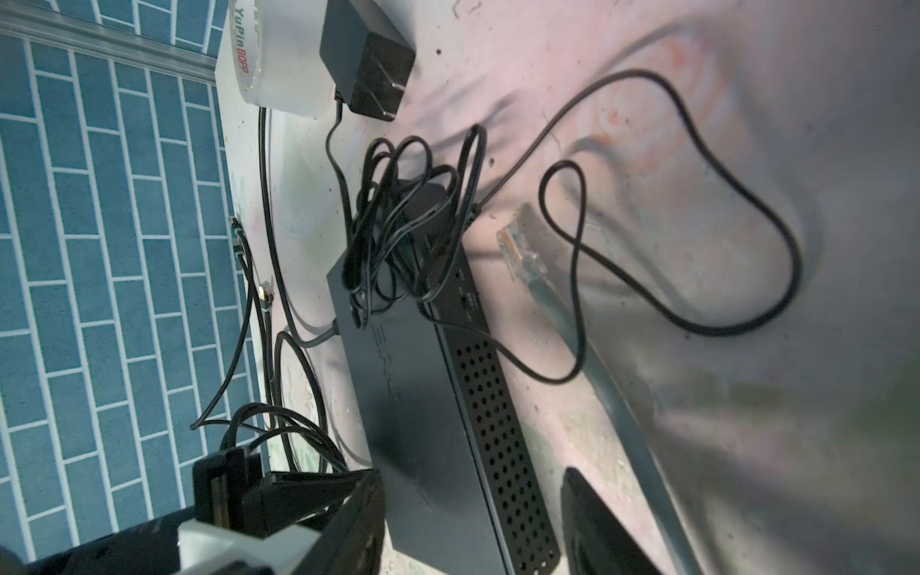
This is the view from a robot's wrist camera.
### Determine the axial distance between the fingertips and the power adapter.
Estimated 122 millimetres.

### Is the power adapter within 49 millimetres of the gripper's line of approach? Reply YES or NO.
NO

